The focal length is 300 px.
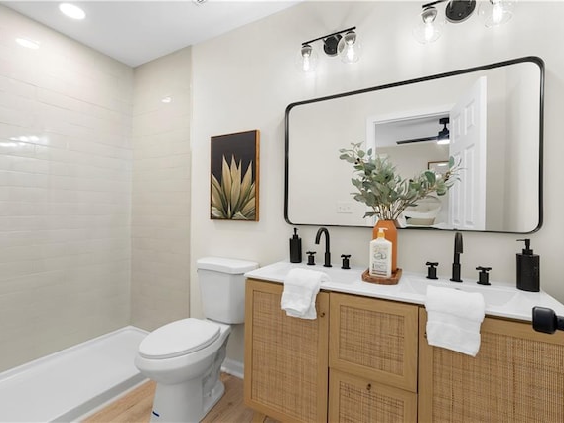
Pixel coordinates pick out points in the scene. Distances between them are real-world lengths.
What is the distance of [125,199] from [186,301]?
3.78 ft

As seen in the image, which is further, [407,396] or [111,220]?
[111,220]

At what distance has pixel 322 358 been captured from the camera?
54.0 inches

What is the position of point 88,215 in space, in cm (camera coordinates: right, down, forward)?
(-165, 4, 245)

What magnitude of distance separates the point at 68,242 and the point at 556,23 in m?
3.25

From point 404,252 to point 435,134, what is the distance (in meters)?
0.64

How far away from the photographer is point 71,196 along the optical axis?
2.33m

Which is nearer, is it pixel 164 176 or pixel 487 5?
pixel 487 5

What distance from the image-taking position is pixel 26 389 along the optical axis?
1.86 m

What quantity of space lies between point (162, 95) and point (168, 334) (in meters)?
2.00

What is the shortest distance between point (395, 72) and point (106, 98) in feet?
7.81

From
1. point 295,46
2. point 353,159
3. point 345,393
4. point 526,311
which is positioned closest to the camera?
point 526,311

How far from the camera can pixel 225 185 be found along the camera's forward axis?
2.21 metres

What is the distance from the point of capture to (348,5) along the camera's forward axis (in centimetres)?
178

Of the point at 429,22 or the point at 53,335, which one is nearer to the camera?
the point at 429,22

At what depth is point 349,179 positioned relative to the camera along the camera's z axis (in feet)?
5.81

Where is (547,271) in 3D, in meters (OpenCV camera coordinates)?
(1.16, 0.26, 1.35)

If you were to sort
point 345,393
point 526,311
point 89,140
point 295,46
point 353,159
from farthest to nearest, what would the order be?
point 89,140, point 295,46, point 353,159, point 345,393, point 526,311

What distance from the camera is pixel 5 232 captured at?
6.37ft

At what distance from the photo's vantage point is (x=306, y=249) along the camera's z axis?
6.31ft

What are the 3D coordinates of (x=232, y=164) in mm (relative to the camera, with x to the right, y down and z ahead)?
(-366, -348, 2165)

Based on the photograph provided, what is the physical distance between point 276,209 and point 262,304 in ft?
2.31

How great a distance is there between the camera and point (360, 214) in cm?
174
